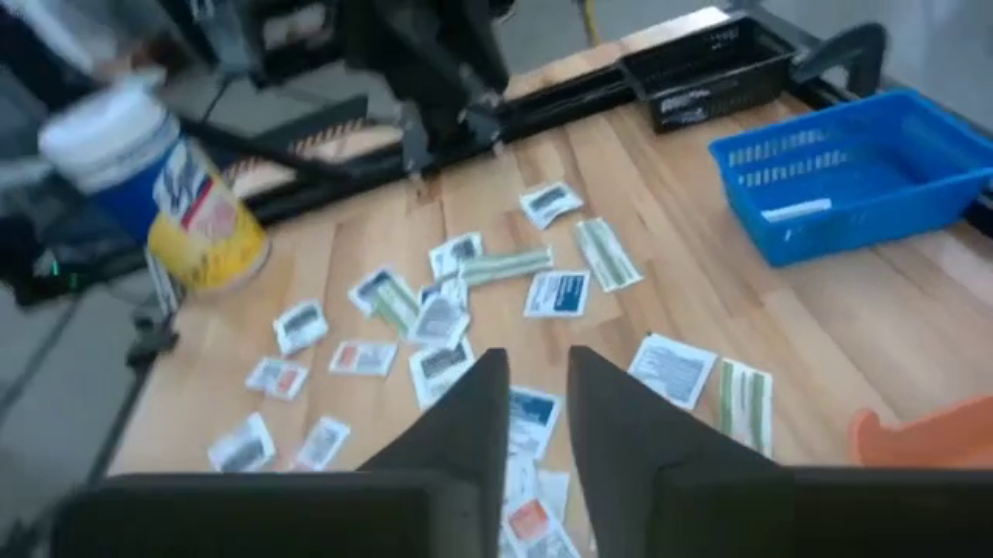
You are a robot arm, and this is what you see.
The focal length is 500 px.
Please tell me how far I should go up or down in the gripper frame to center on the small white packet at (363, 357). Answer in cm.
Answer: Down: 16.1 cm.
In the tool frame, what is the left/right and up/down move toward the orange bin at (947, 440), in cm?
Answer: Right: 21.4 cm and down: 10.4 cm.
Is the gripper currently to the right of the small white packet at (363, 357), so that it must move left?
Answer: Yep.
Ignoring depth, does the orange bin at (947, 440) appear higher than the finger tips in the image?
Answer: Nope.
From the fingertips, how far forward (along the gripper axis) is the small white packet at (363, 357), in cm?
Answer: 29.3 cm.
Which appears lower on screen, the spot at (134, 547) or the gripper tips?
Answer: The spot at (134, 547).
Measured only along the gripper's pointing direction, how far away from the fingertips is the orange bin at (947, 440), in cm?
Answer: 10.7 cm.
